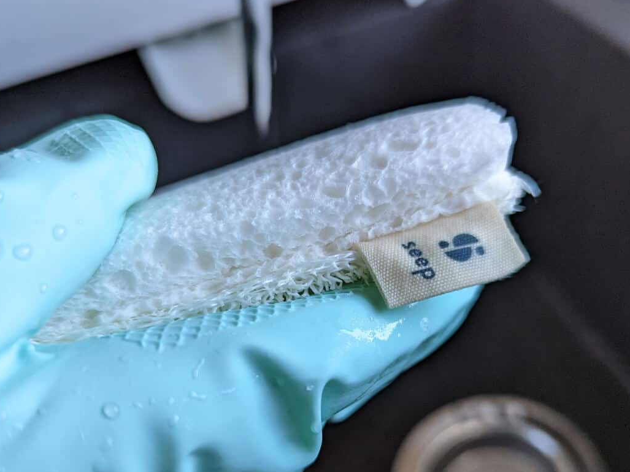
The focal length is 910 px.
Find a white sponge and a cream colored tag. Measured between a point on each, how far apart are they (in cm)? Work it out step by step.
White sponge: at (294, 219), depth ≈ 16.4 cm
Cream colored tag: at (445, 256), depth ≈ 16.1 cm
Offset across the image ≈ 2.8 cm
Depth offset = 16.4 - 16.1 = 0.3 cm
Distance = sqrt(offset across the image^2 + depth offset^2) = sqrt(2.8^2 + 0.3^2) = 2.8 cm
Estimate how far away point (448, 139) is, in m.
0.166
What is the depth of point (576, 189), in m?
0.237
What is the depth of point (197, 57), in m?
0.208
